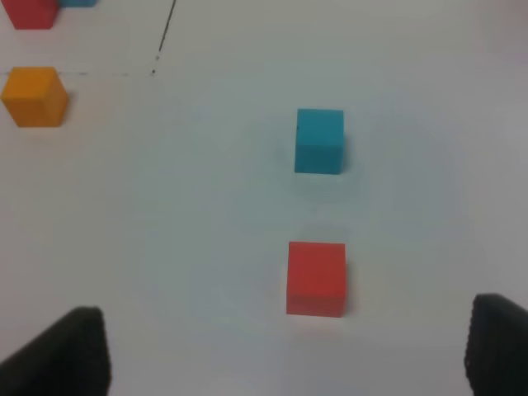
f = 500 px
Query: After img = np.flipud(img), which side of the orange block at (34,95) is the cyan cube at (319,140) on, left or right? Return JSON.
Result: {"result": "right"}
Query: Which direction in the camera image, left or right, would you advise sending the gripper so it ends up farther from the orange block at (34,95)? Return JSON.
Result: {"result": "right"}
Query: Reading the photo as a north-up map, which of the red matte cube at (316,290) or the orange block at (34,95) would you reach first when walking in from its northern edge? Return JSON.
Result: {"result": "the orange block"}
